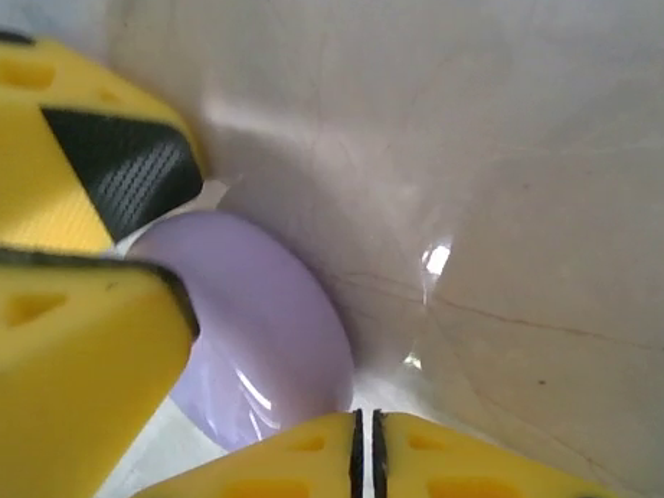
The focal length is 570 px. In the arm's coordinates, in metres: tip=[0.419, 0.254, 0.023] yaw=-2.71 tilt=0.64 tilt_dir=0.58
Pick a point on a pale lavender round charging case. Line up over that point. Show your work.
Pale lavender round charging case: at (270, 363)
Spot straight below the gripper: (399, 403)
Gap right in the image ≈ -0.010 m
Gap up in the image ≈ 0.018 m
Image right, in the arm's axes = (cos(yaw), sin(yaw)) = (cos(-2.71), sin(-2.71)) = (-0.908, -0.418)
Image up, in the arm's axes = (-sin(yaw), cos(yaw)) = (0.418, -0.908)
Move = gap right × image right + gap up × image up = -0.010 × (-0.908, -0.418) + 0.018 × (0.418, -0.908) = (0.017, -0.012) m
Target = tip + move = (0.419, 0.254) + (0.017, -0.012) = (0.436, 0.242) m
Length of the move = √(0.017² + (-0.012)²) = 0.021 m
Lined up already (within 0.02 m)? 0.021 ≥ 0.02, so no
